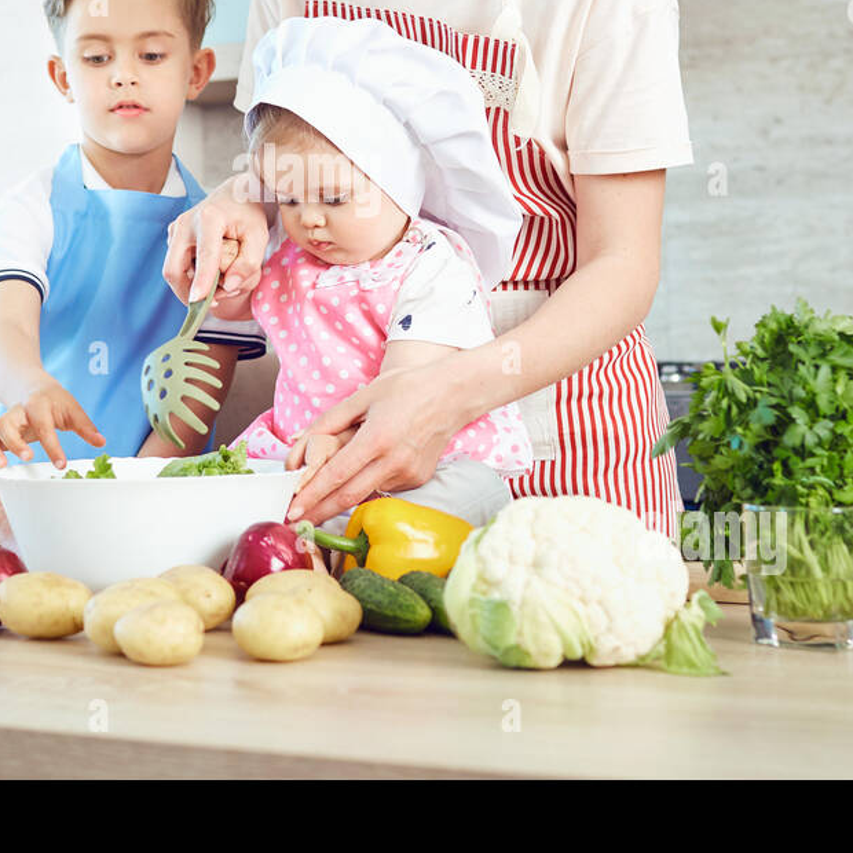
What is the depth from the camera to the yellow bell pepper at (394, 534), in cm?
93.7
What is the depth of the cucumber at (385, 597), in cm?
85.9
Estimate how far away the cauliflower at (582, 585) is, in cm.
75.8
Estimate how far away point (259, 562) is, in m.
0.885
